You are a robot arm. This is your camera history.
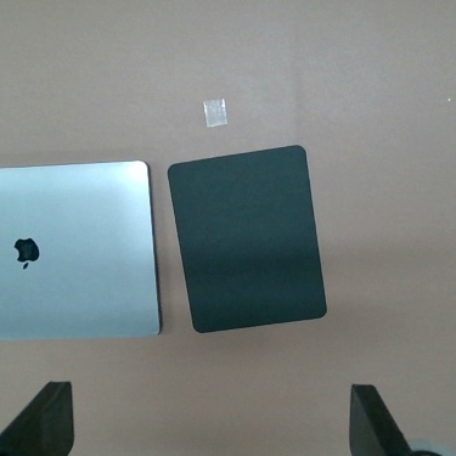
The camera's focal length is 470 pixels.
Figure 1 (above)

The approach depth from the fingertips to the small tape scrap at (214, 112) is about 40 cm.
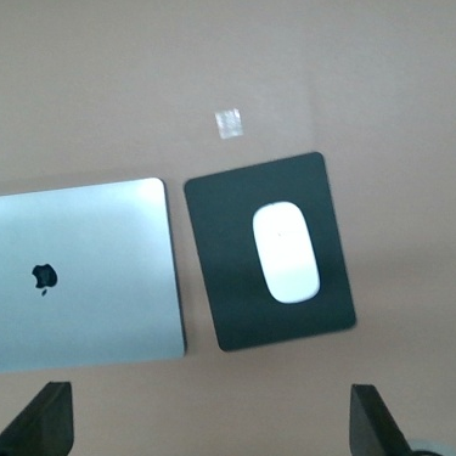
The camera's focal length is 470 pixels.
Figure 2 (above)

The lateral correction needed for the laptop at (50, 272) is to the left.
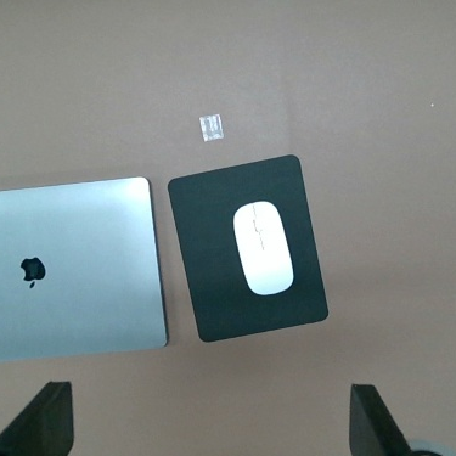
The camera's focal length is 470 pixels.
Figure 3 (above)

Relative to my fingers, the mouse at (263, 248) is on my right.
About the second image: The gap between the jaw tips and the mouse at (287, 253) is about 38 cm.
